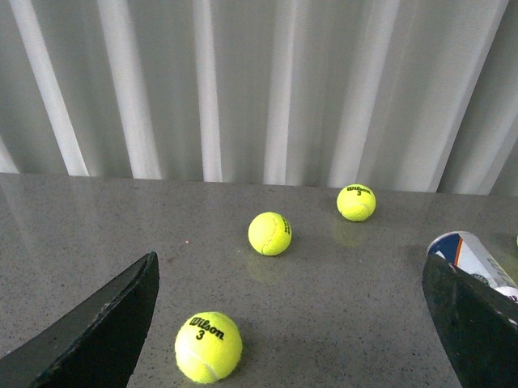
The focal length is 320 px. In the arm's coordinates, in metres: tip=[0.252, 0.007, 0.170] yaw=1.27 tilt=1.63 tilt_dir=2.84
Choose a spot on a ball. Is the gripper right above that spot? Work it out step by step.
Ball: pixel (207, 343)
Spot straight below the gripper: below the image
Error right in the image ≈ -0.052 m
Error up in the image ≈ 0.133 m
Image right, in the arm's axes = (cos(yaw), sin(yaw)) = (cos(1.27), sin(1.27)) = (0.296, 0.955)
Image up, in the arm's axes = (-sin(yaw), cos(yaw)) = (-0.955, 0.296)
Move = error right × image right + error up × image up = -0.052 × (0.296, 0.955) + 0.133 × (-0.955, 0.296) = (-0.142, -0.010) m
Target = tip + move = (0.252, 0.007) + (-0.142, -0.010) = (0.110, -0.003) m
Distance to move = √((-0.142)² + (-0.010)²) = 0.142 m
Lined up (within 0.02 m)? 0.142 ≥ 0.02, so no
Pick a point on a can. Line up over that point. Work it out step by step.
Can: pixel (461, 248)
Spot straight below the gripper: below the image
Error right in the image ≈ 0.249 m
Error up in the image ≈ 0.245 m
Image right, in the arm's axes = (cos(yaw), sin(yaw)) = (cos(1.27), sin(1.27)) = (0.296, 0.955)
Image up, in the arm's axes = (-sin(yaw), cos(yaw)) = (-0.955, 0.296)
Move = error right × image right + error up × image up = 0.249 × (0.296, 0.955) + 0.245 × (-0.955, 0.296) = (-0.160, 0.310) m
Target = tip + move = (0.252, 0.007) + (-0.160, 0.310) = (0.092, 0.317) m
Distance to move = √((-0.160)² + 0.310²) = 0.349 m
Lined up before moving (within 0.02 m)? 0.349 ≥ 0.02, so no
